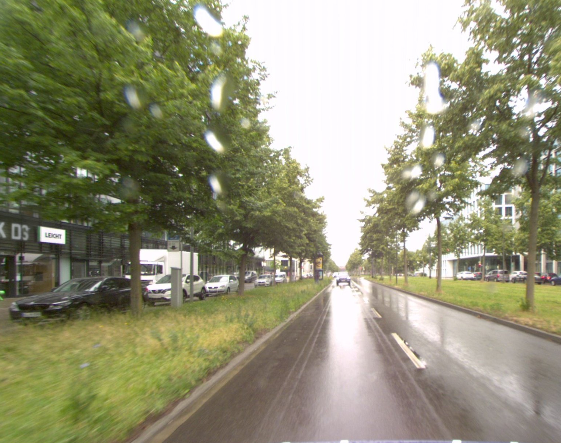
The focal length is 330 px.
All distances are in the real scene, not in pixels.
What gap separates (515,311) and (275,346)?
24.2 ft

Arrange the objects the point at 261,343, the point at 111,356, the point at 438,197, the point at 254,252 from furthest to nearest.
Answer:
the point at 254,252, the point at 438,197, the point at 261,343, the point at 111,356

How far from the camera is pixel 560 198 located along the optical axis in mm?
24410

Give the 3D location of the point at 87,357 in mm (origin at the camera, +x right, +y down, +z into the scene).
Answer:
(-3000, 2205, 5750)

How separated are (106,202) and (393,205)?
14.8 meters

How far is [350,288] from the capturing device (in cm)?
4275

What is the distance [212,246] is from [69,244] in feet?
48.9

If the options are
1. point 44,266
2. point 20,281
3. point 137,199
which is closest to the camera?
point 137,199

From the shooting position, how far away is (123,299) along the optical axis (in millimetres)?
13025

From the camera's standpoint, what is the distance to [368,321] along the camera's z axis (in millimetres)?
9692

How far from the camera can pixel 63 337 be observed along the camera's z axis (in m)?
7.39

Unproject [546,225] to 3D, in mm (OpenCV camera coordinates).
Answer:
(23167, 20, 25327)

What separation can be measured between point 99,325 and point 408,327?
772cm

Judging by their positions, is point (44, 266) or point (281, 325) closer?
point (281, 325)

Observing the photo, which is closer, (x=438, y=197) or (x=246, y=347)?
(x=246, y=347)

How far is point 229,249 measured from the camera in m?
17.6

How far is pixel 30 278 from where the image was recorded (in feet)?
85.0

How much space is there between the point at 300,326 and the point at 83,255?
23.4 metres

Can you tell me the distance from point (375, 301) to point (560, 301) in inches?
320

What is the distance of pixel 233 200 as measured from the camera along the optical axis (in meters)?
12.0

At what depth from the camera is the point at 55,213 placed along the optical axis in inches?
289

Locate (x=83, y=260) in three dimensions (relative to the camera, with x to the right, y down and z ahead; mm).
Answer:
(-14098, 3192, 27942)

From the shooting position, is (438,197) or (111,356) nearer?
(111,356)
